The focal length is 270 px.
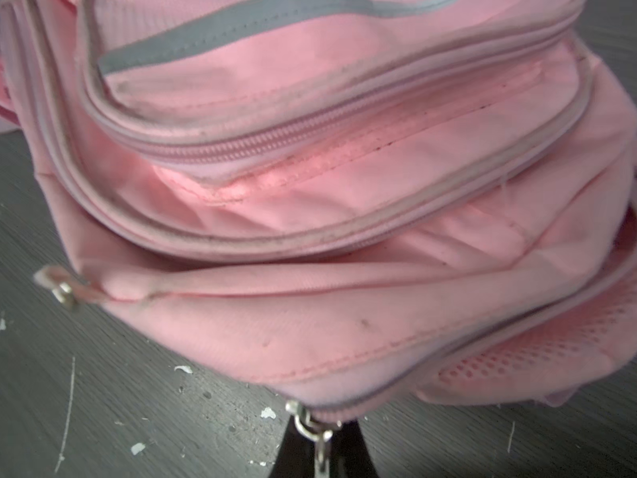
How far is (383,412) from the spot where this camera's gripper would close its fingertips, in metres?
0.104

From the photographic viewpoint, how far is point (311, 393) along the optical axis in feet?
0.257

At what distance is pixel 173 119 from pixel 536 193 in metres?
0.142

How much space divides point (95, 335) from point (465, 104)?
1.031ft

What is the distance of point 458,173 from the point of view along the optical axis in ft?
0.338

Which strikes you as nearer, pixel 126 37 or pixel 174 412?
pixel 126 37

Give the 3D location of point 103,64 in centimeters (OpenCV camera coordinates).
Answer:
(-8.1, -6.2, 10.3)

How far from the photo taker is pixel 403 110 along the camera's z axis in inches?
3.97

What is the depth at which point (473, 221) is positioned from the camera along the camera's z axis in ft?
0.344

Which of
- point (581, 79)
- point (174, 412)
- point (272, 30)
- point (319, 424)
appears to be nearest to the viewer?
point (319, 424)

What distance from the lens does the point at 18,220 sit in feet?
0.968

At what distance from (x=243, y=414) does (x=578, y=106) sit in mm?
253

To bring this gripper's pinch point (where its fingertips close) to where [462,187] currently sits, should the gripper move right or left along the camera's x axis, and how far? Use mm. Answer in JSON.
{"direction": "right", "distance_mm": 55}

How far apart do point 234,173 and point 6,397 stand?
0.325 metres

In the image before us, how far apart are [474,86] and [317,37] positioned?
0.222 ft

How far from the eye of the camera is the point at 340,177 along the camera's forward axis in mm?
97

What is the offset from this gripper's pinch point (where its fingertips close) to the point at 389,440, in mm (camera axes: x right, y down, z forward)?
(45, 69, 74)

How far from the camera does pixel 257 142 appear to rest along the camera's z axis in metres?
0.088

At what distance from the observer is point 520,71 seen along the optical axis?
11.6 cm

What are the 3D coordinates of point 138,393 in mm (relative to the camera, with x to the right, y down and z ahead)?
(-142, 115, 214)

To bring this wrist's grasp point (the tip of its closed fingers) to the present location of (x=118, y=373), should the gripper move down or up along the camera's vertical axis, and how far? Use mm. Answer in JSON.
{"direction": "down", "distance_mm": 52}

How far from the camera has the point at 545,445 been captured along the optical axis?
151mm

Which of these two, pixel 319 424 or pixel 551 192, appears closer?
pixel 319 424

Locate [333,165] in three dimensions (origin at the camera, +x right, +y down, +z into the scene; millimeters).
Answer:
(5, -25, 98)

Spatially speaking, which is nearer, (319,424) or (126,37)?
(319,424)

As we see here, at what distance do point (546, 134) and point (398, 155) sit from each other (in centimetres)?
6.8

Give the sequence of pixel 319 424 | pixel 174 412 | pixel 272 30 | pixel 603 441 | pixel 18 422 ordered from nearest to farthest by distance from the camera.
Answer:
1. pixel 319 424
2. pixel 272 30
3. pixel 603 441
4. pixel 174 412
5. pixel 18 422
